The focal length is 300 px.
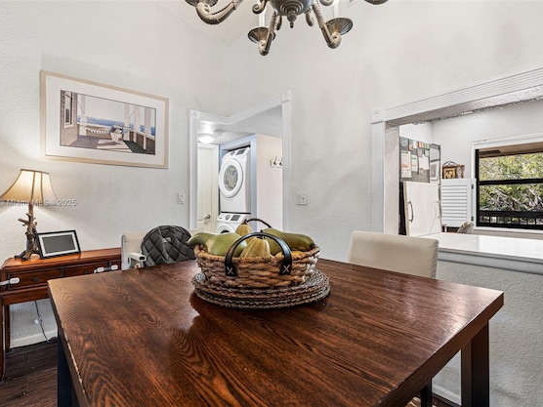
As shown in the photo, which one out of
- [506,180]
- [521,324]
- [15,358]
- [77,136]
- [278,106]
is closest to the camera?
[521,324]

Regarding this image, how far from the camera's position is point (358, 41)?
2180 millimetres

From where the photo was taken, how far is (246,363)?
52 centimetres

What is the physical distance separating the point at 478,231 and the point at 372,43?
3648 millimetres

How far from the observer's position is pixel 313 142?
2518 mm

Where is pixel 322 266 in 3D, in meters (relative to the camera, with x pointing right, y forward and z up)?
(0.22, 1.33, -0.28)

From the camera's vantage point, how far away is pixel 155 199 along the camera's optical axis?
2.85 metres

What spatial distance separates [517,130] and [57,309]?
5189 millimetres

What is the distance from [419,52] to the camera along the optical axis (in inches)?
73.5

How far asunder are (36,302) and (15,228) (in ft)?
1.94

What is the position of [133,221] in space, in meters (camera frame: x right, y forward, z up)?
(-1.26, 2.70, -0.16)

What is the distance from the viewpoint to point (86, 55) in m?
2.48

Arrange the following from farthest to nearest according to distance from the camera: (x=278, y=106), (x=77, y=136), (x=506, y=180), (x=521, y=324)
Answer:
(x=506, y=180) > (x=278, y=106) > (x=77, y=136) > (x=521, y=324)

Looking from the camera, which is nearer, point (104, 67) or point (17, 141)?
point (17, 141)

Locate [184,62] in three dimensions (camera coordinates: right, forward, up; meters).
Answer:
(-0.90, 3.05, 1.44)

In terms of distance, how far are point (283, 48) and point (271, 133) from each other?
135 cm

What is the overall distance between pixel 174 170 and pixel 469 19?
252 centimetres

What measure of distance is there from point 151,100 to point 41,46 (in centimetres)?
87

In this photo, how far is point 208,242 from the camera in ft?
2.97

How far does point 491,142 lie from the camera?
4317 mm

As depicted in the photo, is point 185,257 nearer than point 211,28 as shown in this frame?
Yes

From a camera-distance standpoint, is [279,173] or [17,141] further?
[279,173]

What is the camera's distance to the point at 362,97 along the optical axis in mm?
2167
